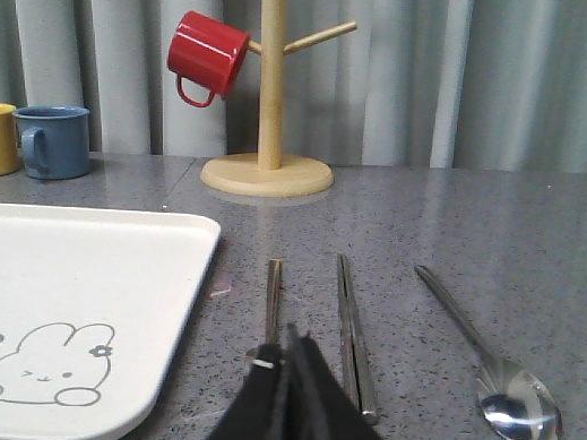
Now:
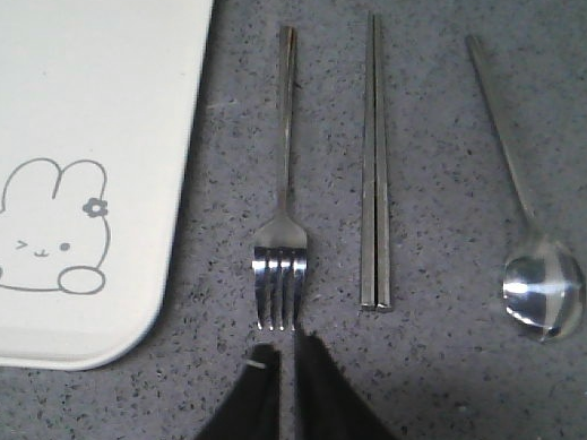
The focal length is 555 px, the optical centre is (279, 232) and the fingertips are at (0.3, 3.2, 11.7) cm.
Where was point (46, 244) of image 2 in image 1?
[50, 373]
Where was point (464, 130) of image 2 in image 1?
[423, 314]
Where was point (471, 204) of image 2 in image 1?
[438, 355]
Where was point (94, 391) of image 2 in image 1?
out of view
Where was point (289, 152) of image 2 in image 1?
[275, 321]
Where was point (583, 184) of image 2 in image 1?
[534, 346]
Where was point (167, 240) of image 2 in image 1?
[164, 367]
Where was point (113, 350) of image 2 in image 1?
[99, 438]
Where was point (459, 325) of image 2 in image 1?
[445, 435]
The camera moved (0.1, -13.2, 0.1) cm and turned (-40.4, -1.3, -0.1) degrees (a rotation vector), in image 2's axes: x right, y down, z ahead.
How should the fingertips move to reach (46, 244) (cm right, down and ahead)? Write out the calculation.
In image 1: (50, 373)
Lens distortion: small
Without the rotation = (50, 373) rotated by (40.4, 1.3, 0.1) degrees = (48, -40)
Shift in y = -40 − 244 = -284 px
Pixels from centre = -40 − 232 = -272 px
Depth = (focal length × move down − pixels from centre × move ahead) ÷ shift = (555 × (-13.2) − (-272) × 0.1) ÷ (-284) = (-7326 − (-27.2)) ÷ (-284) = -7298.8 ÷ (-284) = 25.7 cm
Right of the camera = (x − centre x) × depth ÷ focal length = (46 − 279) × 25.7 ÷ 555 = -10.8 cm
Down from the camera = (y − centre y) × depth ÷ focal length = (244 − 232) × 25.7 ÷ 555 = 0.6 cm
From the fingertips = (right, down, depth) − fingertips = (-10.8, 0.6, 25.7) − (0.3, 3.2, 11.7) = (-11.1, -2.6, 14.0) cm
Is that point where the fingertips would close? no
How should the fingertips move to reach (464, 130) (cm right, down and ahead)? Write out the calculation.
In image 1: (423, 314)
Lens distortion: small
Without the rotation = (423, 314) rotated by (40.4, 1.3, 0.1) degrees = (463, -115)
Shift in y = -115 − 130 = -245 px
Pixels from centre = -115 − 232 = -347 px
Depth = (focal length × move down − pixels from centre × move ahead) ÷ shift = (555 × (-13.2) − (-347) × 0.1) ÷ (-245) = (-7326 − (-34.7)) ÷ (-245) = -7291.3 ÷ (-245) = 29.8 cm
Right of the camera = (x − centre x) × depth ÷ focal length = (464 − 279) × 29.8 ÷ 555 = 9.9 cm
Down from the camera = (y − centre y) × depth ÷ focal length = (130 − 232) × 29.8 ÷ 555 = -5.5 cm
From the fingertips = (right, down, depth) − fingertips = (9.9, -5.5, 29.8) − (0.3, 3.2, 11.7) = (9.6, -8.7, 18.1) cm
Is that point where the fingertips would close? no
